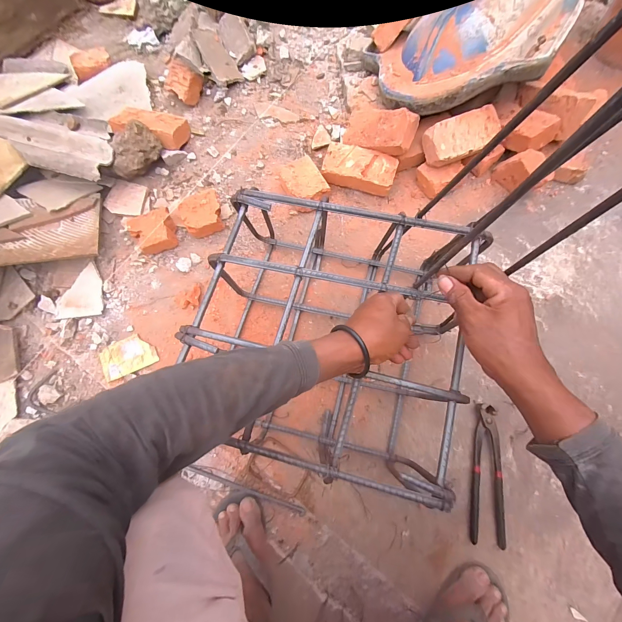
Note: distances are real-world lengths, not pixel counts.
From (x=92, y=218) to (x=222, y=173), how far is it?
0.972ft

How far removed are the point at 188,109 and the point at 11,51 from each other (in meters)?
0.464

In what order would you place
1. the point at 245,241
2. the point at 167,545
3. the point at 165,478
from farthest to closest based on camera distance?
the point at 245,241, the point at 165,478, the point at 167,545

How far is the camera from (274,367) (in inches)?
10.20

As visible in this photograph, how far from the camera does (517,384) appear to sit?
0.264 metres

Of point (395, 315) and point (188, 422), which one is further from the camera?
point (395, 315)

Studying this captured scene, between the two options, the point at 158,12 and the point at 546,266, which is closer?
the point at 546,266

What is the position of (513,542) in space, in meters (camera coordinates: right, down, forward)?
(0.335, 0.383, 0.475)

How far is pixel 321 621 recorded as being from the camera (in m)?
0.464

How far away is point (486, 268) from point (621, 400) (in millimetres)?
500

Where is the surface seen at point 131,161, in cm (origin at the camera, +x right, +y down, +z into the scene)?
(-38.9, -32.4, 62.1)

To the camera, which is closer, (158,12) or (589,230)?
(589,230)

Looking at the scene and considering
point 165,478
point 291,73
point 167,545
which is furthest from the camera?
point 291,73

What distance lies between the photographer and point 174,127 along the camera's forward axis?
0.662 m

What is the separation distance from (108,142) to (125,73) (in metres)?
0.263

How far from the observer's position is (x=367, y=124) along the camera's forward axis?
621mm

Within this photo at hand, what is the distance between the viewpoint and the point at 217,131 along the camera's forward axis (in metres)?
0.714

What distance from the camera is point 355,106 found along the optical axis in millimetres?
674

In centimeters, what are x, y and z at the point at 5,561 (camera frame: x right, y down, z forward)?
(-13.6, 11.2, 12.8)

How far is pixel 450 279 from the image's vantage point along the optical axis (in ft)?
1.037

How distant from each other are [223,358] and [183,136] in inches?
26.21

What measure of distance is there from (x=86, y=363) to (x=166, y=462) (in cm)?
48.7

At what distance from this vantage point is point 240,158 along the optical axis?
0.697 m
